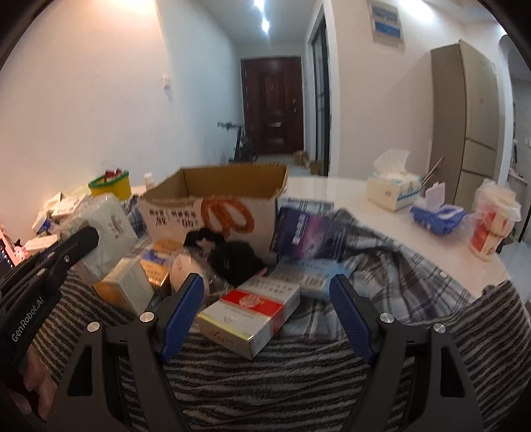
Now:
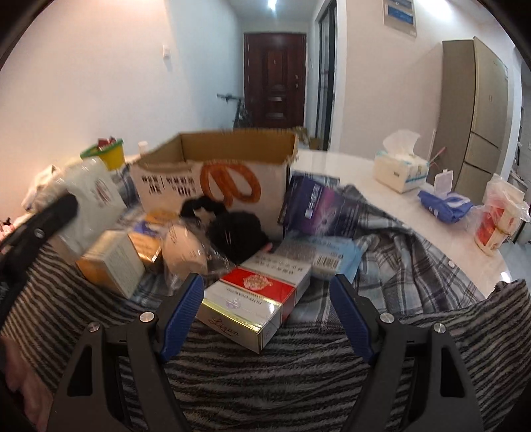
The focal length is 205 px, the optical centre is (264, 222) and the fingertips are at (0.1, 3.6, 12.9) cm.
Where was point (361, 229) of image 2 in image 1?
[350, 250]
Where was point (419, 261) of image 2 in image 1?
[406, 275]
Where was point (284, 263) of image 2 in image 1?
[276, 284]
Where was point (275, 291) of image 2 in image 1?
[266, 308]
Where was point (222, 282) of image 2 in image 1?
[221, 301]
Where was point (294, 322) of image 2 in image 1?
[286, 336]
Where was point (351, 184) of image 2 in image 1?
[343, 208]
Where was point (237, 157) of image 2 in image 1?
[233, 193]
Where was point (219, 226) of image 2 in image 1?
[218, 254]
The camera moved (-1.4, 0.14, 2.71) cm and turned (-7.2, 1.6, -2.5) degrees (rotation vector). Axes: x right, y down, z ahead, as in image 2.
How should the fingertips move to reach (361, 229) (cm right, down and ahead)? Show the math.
Match in image 1: (350, 250)
Lens distortion: too large to triangulate
Depth by eye: about 23.6 cm
Right of the camera: about 12.2 cm
Down from the camera: about 0.9 cm
From the fingertips = (right, down, depth) - fingertips = (12.2, 0.9, 23.6) - (0.1, 3.6, 12.9) = (12.1, -2.7, 10.7) cm
Between the fingers? no
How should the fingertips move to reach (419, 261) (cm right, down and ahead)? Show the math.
Match in image 1: (406, 275)
Lens distortion: too large to triangulate
Depth by eye: about 17.3 cm
Right of the camera: about 17.0 cm
Down from the camera: about 4.3 cm
From the fingertips = (right, down, depth) - fingertips = (17.0, 4.3, 17.3) - (0.1, 3.6, 12.9) = (16.9, 0.7, 4.4) cm
Between the fingers? no
